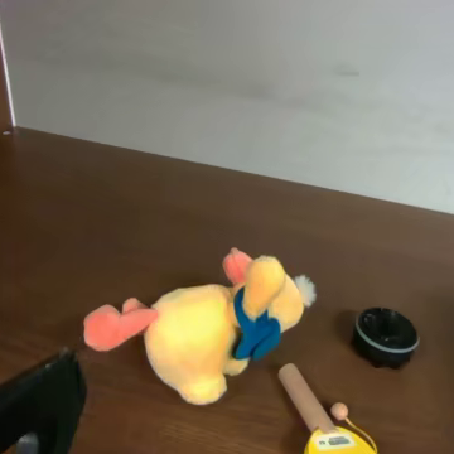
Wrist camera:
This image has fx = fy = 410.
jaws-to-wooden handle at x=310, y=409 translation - Right 0.021 metres / down 0.157 metres / forward 0.121 metres.
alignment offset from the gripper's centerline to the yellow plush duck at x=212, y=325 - Left 0.044 metres / down 0.102 metres.
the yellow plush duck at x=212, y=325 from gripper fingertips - 0.179 metres.
